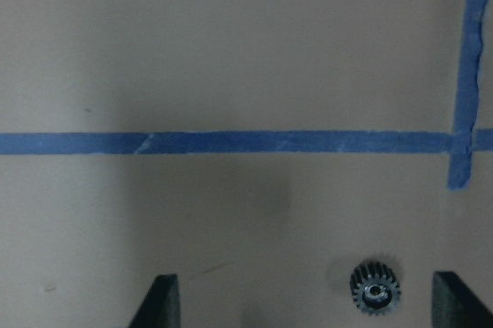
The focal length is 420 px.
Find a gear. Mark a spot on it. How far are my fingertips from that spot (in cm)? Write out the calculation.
Where the fingertips would meet: at (302, 281), depth: about 16.0 cm
Gear: at (374, 285), depth: about 19.1 cm
Ahead = object depth - fingertip depth = 19.1 - 16.0 = 3.1 cm
Right of the fingertips: about 3.5 cm
Down from the fingertips: about 1.3 cm
Distance = sqrt(ahead^2 + right^2 + down^2) = sqrt(3.1^2 + 3.5^2 + 1.3^2) = 4.9 cm
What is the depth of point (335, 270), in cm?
19.6
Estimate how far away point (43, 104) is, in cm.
18.4
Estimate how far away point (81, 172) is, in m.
0.190
